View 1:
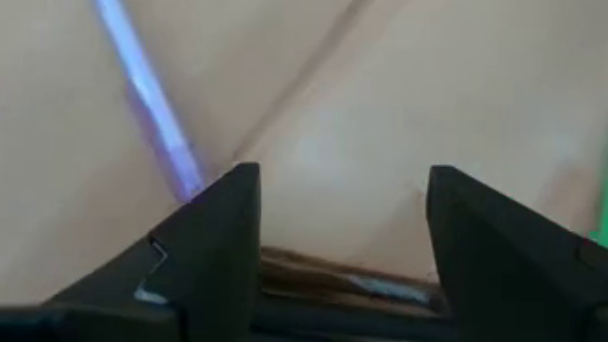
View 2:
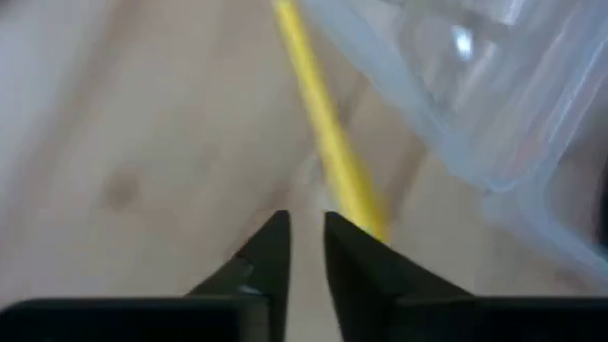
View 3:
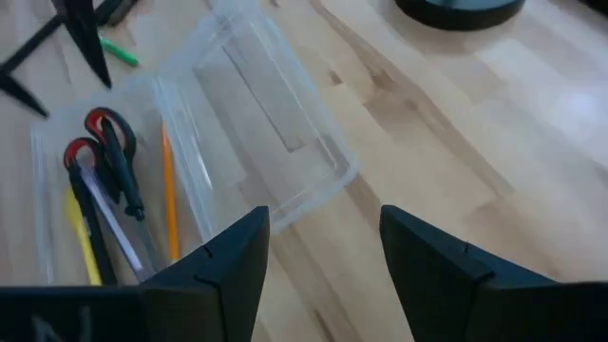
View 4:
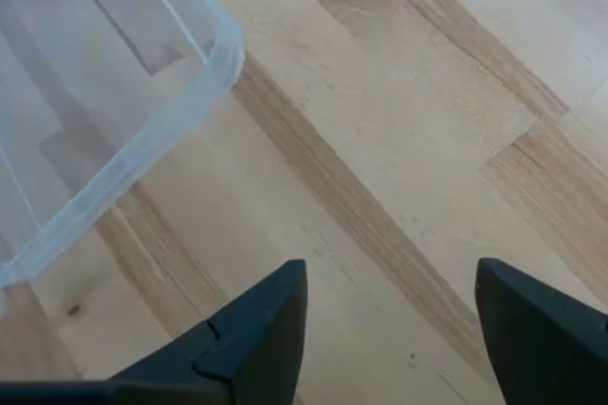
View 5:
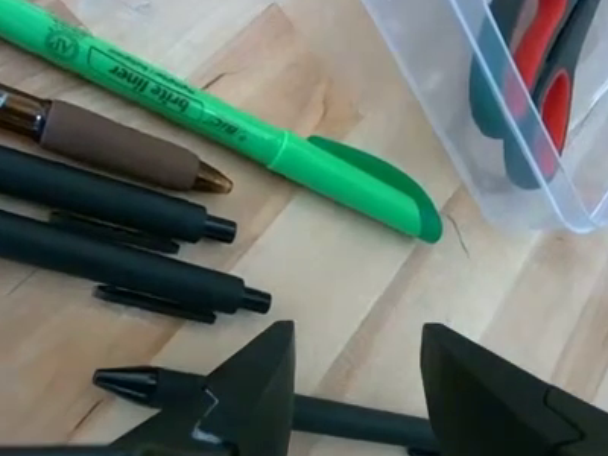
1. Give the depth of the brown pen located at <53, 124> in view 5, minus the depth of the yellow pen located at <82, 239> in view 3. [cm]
-16.4 centimeters
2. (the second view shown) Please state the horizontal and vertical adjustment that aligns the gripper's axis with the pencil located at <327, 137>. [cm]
right: 1.6 centimeters, up: 1.0 centimeters
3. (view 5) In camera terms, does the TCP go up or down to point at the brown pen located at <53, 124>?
up
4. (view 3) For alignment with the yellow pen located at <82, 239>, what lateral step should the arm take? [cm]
left: 20.5 centimeters
